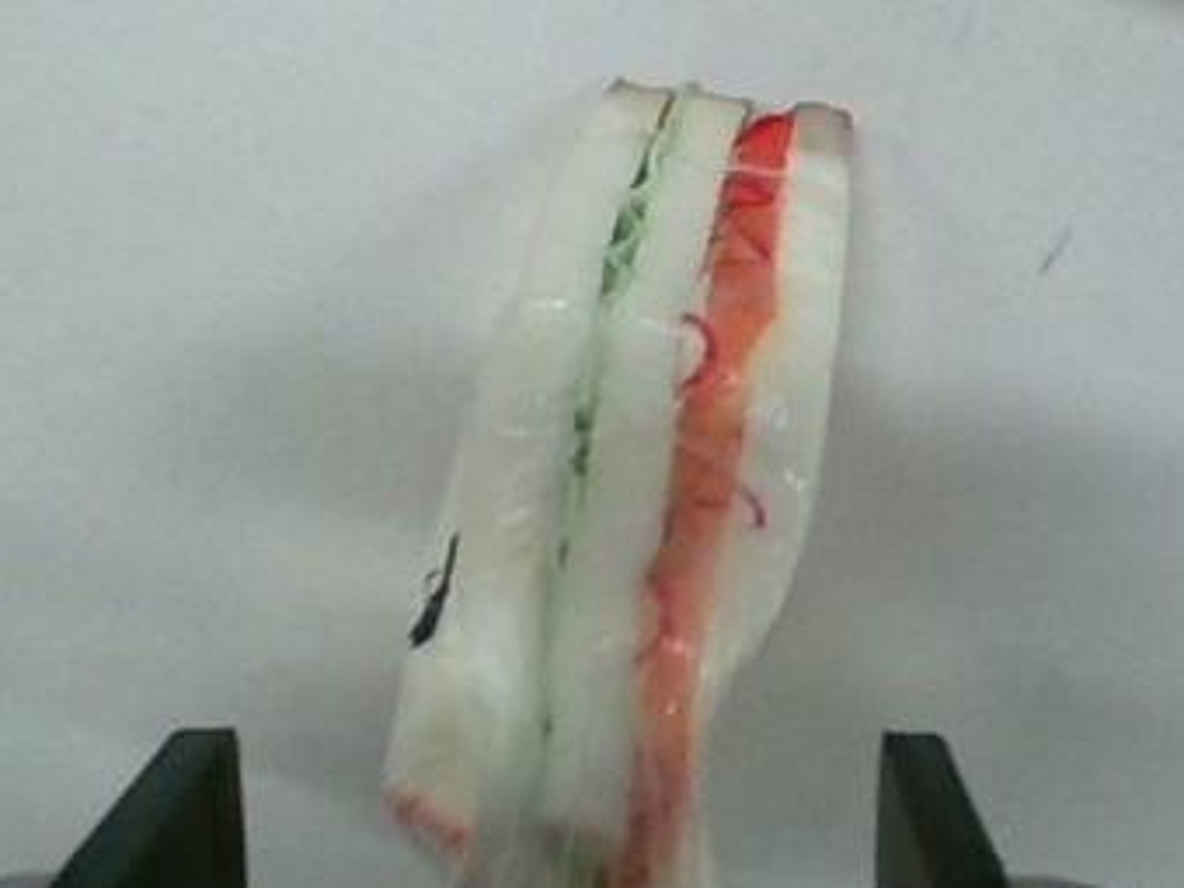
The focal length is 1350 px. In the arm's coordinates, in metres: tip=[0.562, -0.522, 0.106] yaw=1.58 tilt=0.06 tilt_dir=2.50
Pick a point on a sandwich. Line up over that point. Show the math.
Sandwich: pixel (628, 534)
Spot straight below the gripper: (575, 659)
Error right in the image ≈ 0.008 m
Error up in the image ≈ 0.017 m
Image right, in the arm's axes = (cos(yaw), sin(yaw)) = (cos(1.58), sin(1.58)) = (-0.009, 1.000)
Image up, in the arm's axes = (-sin(yaw), cos(yaw)) = (-1.000, -0.009)
Move = error right × image right + error up × image up = 0.008 × (-0.009, 1.000) + 0.017 × (-1.000, -0.009) = (-0.017, 0.008) m
Goal = tip + move = (0.562, -0.522) + (-0.017, 0.008) = (0.545, -0.514) m
Length of the move = √((-0.017)² + 0.008²) = 0.019 m
Lined up before the move (within 0.02 m)? 0.019 < 0.02, so yes
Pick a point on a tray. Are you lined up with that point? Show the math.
Tray: pixel (1, 116)
Spot straight below the gripper: (575, 659)
Error right in the image ≈ -0.105 m
Error up in the image ≈ 0.085 m
Image right, in the arm's axes = (cos(yaw), sin(yaw)) = (cos(1.58), sin(1.58)) = (-0.009, 1.000)
Image up, in the arm's axes = (-sin(yaw), cos(yaw)) = (-1.000, -0.009)
Move = error right × image right + error up × image up = -0.105 × (-0.009, 1.000) + 0.085 × (-1.000, -0.009) = (-0.084, -0.106) m
Goal = tip + move = (0.562, -0.522) + (-0.084, -0.106) = (0.478, -0.628) m
Length of the move = √((-0.084)² + (-0.106)²) = 0.135 m
Lined up (within 0.02 m)? 0.135 ≥ 0.02, so no
